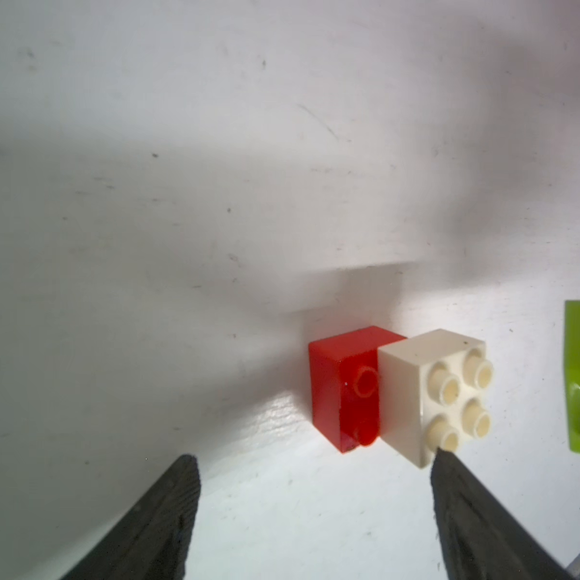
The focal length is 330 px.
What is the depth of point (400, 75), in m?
0.119
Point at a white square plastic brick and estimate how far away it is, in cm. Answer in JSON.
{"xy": [434, 369], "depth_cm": 9.5}
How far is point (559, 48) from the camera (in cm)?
16.8
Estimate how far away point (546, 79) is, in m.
0.166
